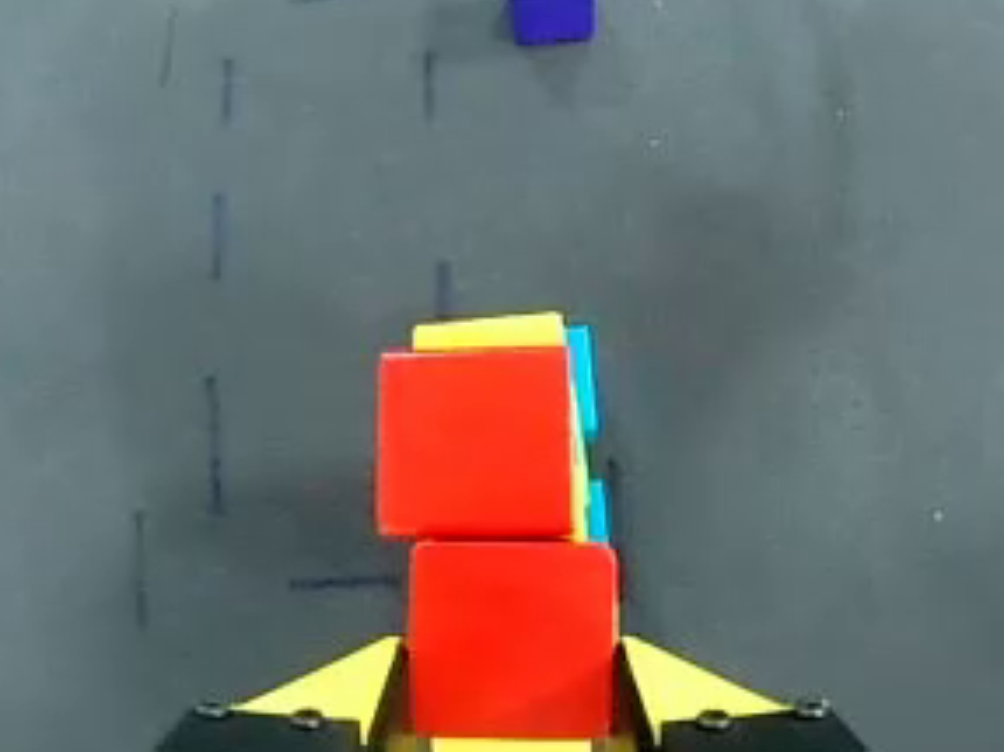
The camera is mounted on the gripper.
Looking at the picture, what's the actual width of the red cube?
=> 3.0 cm
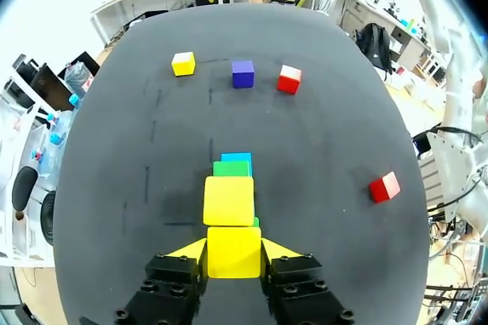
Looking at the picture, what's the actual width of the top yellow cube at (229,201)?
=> 3.0 cm
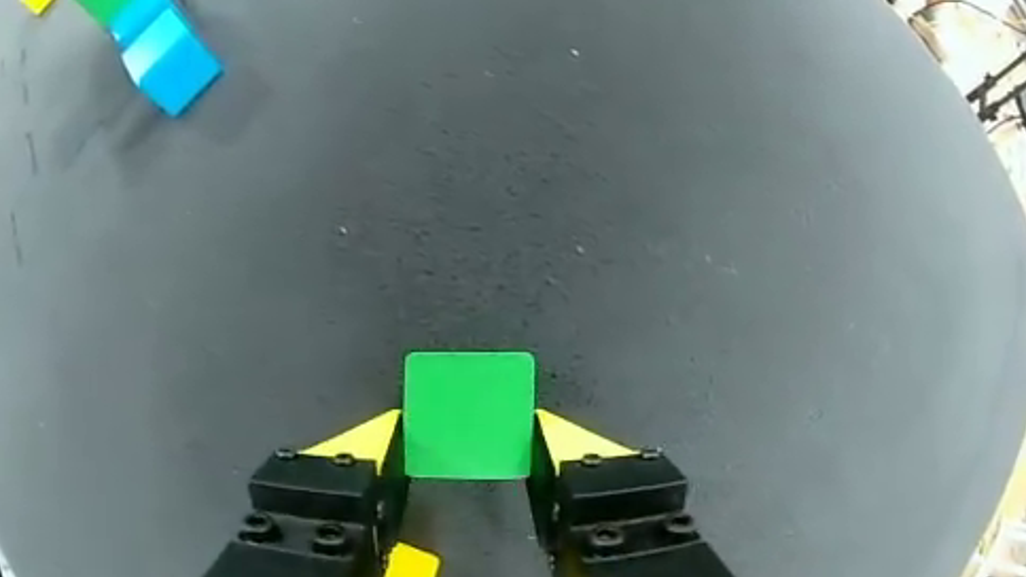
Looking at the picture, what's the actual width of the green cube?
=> 2.9 cm
